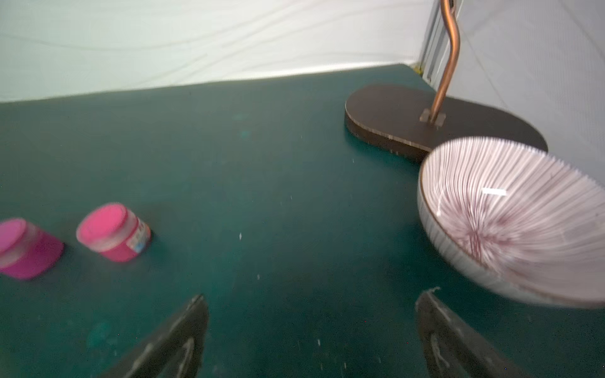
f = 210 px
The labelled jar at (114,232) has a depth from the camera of 17 centimetres.
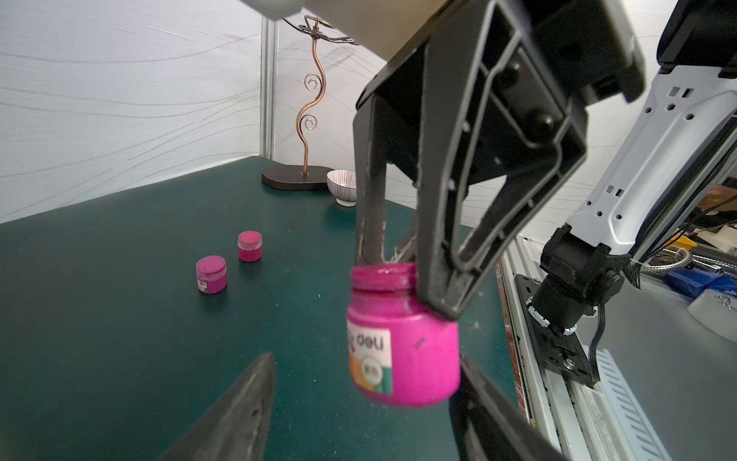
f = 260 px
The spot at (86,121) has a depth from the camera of 42 centimetres.
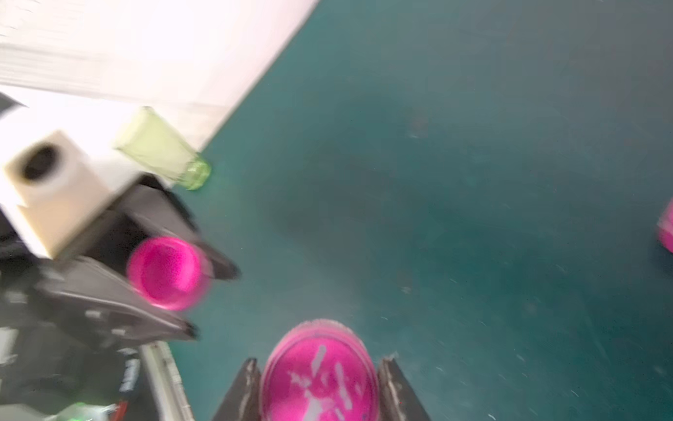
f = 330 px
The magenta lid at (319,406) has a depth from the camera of 9 centimetres.
